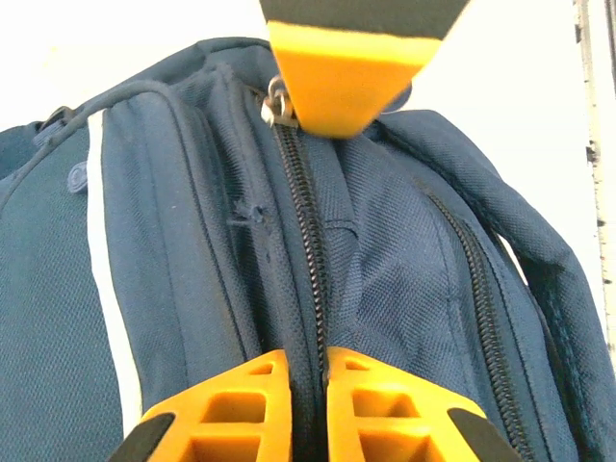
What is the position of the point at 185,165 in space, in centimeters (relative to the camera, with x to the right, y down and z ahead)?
(-3.5, -1.9, 11.0)

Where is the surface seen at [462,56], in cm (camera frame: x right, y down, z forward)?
(10.4, -11.5, 24.5)

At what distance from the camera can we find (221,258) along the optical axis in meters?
0.104

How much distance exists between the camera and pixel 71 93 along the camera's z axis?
349mm

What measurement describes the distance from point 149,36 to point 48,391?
0.321m

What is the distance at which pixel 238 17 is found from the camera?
0.313 metres

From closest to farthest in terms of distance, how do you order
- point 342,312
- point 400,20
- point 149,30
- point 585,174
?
point 400,20
point 342,312
point 585,174
point 149,30

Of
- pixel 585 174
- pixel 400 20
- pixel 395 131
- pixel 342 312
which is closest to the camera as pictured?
pixel 400 20

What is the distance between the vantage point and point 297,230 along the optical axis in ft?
0.311

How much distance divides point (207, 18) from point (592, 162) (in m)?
0.306

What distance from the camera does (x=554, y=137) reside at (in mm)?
215

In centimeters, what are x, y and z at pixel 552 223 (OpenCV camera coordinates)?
(13.4, -0.4, 20.2)

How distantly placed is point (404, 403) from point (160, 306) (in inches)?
3.21

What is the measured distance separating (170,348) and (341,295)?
56 millimetres

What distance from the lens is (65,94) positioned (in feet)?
1.154

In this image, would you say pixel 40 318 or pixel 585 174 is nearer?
pixel 40 318

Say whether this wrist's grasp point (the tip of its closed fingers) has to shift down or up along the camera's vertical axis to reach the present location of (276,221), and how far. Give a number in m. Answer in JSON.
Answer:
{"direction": "up", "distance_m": 0.037}

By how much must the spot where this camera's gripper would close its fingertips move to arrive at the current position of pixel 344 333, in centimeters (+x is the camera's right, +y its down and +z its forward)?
(0.9, -0.7, 0.9)

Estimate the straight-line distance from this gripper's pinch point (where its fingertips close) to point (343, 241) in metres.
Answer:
0.035

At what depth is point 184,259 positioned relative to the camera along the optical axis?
4.27 inches

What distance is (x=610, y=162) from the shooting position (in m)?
0.208

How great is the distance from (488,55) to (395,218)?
188 mm

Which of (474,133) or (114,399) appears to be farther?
(474,133)

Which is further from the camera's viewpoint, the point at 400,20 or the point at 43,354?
the point at 43,354

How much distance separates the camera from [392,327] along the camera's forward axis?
0.113 meters

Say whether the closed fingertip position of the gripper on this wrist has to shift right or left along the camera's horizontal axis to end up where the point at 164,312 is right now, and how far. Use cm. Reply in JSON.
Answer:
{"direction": "left", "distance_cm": 4.6}

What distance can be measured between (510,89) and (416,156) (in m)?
0.128
